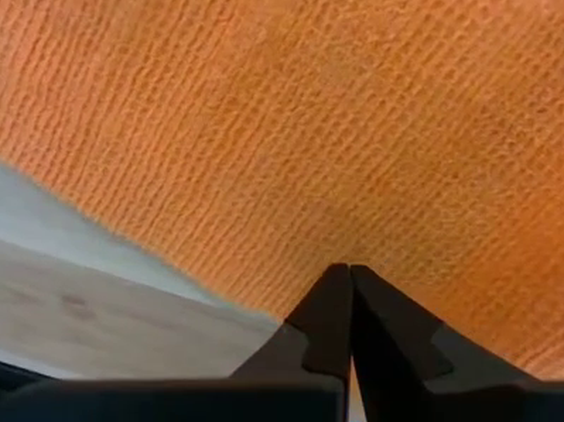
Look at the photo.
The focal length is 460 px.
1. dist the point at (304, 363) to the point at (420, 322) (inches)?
Looks like 0.9 inches.
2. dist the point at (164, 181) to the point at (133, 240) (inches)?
Looks like 0.8 inches.
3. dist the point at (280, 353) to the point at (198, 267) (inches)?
Looks like 2.5 inches.
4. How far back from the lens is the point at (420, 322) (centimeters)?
Looks like 7.4 centimeters.
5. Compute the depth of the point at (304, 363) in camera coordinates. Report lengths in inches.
2.5 inches.
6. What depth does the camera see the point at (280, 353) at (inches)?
2.6 inches.
